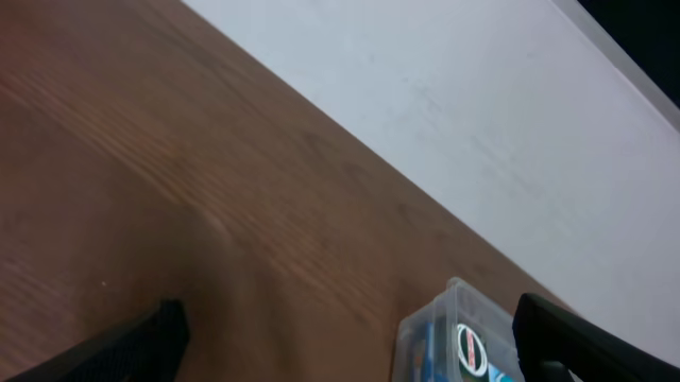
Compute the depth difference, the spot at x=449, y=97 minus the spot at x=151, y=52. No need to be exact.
100 mm.
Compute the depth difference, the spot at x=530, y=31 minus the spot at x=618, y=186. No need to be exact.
-112 mm.
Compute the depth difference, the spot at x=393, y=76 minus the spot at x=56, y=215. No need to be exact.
278 mm.
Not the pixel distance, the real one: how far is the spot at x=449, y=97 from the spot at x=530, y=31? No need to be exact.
138 mm.
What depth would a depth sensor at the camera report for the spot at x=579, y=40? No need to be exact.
476 mm.
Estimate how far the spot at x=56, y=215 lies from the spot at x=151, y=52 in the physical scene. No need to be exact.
273 mm.
